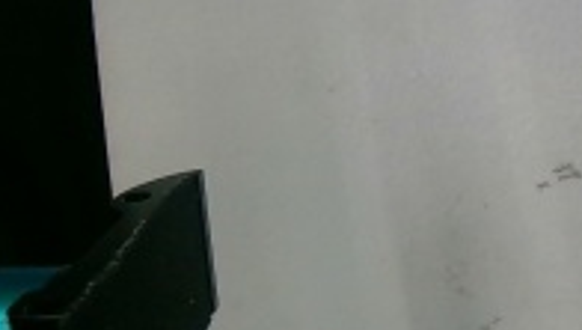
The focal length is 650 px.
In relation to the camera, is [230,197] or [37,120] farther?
[37,120]

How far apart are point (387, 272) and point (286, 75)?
8.4cm

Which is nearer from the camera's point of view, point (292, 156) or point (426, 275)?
point (426, 275)

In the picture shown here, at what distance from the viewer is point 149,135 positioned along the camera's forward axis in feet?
0.847

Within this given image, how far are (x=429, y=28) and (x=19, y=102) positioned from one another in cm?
26.1

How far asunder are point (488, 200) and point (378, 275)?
46 mm

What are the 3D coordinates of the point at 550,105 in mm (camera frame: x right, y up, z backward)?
(93, 21, -221)

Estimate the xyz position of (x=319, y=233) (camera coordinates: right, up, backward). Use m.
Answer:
(0.011, -0.024, -0.231)

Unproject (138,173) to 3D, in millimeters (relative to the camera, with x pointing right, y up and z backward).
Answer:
(-56, -3, -255)

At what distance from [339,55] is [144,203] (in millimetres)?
168

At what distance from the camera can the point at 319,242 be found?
0.230 m

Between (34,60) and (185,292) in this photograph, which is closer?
(185,292)

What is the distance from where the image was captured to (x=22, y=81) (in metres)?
0.404

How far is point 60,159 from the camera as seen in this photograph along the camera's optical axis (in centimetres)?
38.9

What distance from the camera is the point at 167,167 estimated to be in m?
0.253

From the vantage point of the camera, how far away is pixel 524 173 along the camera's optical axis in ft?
0.711

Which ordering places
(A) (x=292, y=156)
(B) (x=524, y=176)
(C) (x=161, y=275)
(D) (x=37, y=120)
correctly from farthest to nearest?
(D) (x=37, y=120)
(A) (x=292, y=156)
(B) (x=524, y=176)
(C) (x=161, y=275)

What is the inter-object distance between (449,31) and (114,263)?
191mm

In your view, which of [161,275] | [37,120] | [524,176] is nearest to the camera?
[161,275]

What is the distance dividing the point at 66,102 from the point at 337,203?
0.225 m

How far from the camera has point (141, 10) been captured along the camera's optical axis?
0.903 ft

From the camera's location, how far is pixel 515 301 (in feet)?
0.678

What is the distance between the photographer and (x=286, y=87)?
249mm
